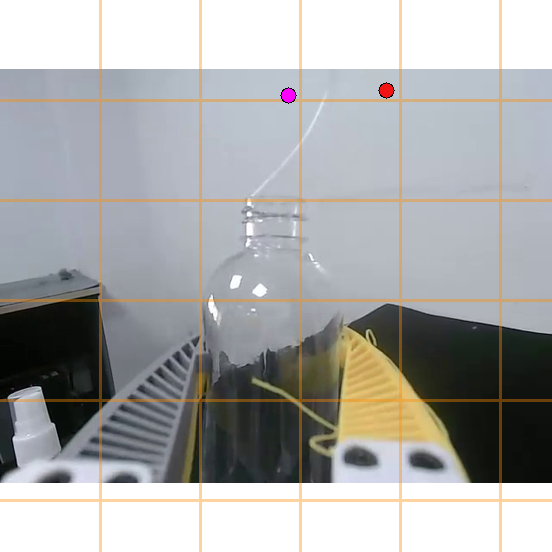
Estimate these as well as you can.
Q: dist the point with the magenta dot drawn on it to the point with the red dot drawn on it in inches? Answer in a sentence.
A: The distance separating the point with the magenta dot drawn on it and the point with the red dot drawn on it is roughly 6.3 inches.
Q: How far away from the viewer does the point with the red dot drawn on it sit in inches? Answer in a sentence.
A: In this image, the depth of the point with the red dot drawn on it is roughly 19.1 inches.
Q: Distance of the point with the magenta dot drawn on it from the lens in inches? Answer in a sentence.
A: The point with the magenta dot drawn on it sits 23.2 inches from the camera.
